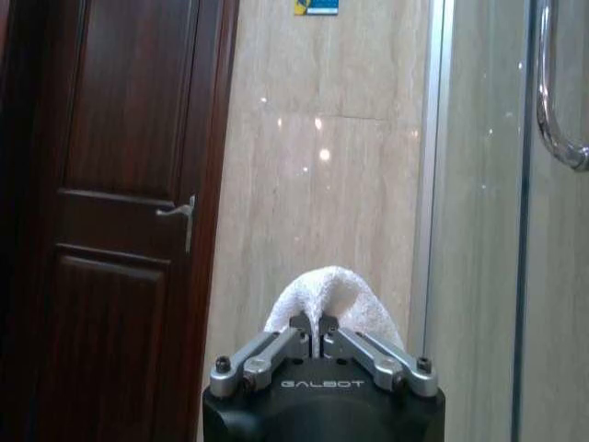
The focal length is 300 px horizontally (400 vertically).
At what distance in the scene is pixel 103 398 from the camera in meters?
0.916

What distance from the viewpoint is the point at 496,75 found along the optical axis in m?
0.685

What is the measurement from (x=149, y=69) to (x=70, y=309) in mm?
640

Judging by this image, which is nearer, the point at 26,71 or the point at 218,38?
the point at 218,38

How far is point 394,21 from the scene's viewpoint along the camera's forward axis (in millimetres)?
752

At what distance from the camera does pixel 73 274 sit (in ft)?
3.140

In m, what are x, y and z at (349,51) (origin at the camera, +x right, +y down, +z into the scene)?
(0.128, -0.337, 0.766)

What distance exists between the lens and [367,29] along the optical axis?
2.500ft

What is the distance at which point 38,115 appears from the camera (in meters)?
1.010

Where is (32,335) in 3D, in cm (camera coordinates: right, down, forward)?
(-87.3, 27.0, 96.0)

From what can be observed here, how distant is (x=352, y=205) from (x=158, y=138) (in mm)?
641

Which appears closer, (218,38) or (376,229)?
(376,229)

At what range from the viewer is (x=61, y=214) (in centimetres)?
97.9

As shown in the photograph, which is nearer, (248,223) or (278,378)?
(278,378)

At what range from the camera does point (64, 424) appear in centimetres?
92.8

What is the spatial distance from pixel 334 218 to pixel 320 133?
0.168 metres

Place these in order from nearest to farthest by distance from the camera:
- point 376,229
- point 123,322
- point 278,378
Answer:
point 278,378 → point 376,229 → point 123,322

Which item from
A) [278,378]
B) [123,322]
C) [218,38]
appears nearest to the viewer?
[278,378]

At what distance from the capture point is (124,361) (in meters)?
0.914

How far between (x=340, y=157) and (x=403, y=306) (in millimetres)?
310

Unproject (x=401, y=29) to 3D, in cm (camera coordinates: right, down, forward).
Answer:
(25.8, -37.1, 74.8)

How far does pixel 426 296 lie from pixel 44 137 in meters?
1.254

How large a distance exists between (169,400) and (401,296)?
2.331ft
